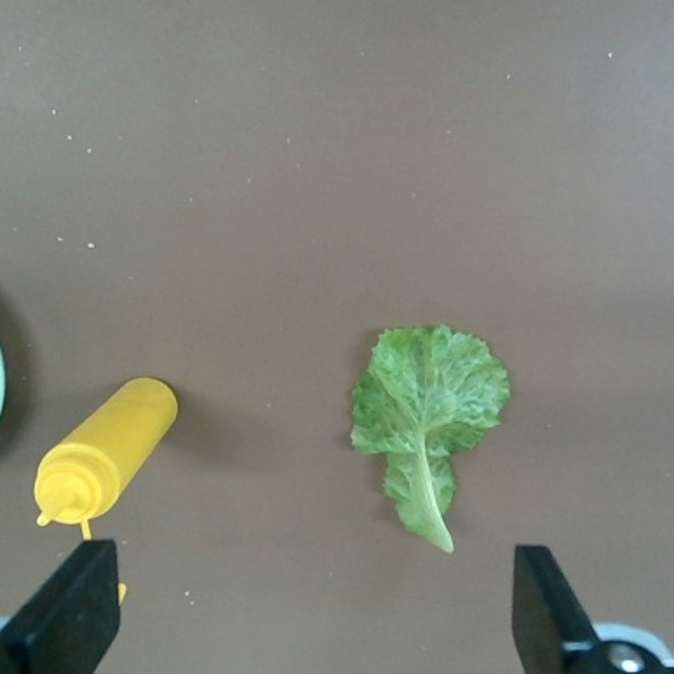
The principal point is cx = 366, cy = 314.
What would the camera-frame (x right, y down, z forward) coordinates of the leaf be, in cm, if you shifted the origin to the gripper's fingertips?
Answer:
[5.7, 0.0, 33.8]
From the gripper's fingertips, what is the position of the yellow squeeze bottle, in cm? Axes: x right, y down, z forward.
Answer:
[-14.2, 2.7, 20.3]
